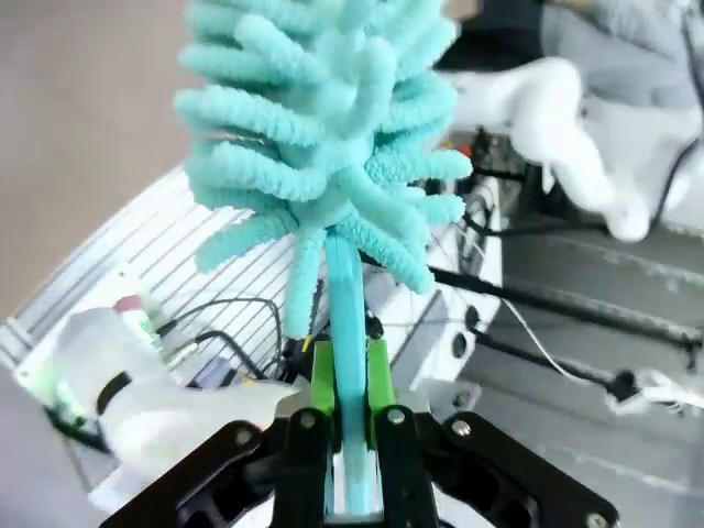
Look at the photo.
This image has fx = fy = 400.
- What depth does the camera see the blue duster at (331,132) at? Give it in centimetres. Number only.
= 9.4
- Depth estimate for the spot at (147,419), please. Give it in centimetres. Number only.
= 30.9
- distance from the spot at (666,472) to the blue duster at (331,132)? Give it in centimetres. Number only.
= 278.9
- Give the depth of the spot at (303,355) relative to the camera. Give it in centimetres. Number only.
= 79.9
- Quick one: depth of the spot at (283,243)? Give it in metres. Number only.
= 0.732
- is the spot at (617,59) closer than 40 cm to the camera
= no
